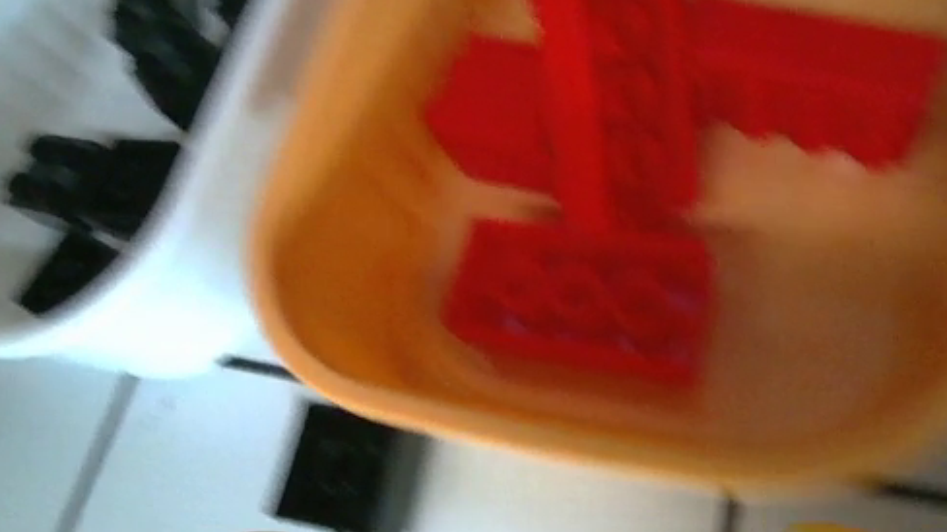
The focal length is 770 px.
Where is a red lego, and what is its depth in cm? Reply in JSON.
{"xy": [554, 294], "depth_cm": 19.6}
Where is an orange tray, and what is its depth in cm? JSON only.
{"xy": [891, 299], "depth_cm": 18.8}
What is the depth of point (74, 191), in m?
0.276
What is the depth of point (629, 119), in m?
0.191
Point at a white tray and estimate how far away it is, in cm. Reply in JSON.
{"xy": [6, 57], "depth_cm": 29.1}
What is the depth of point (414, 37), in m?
0.225
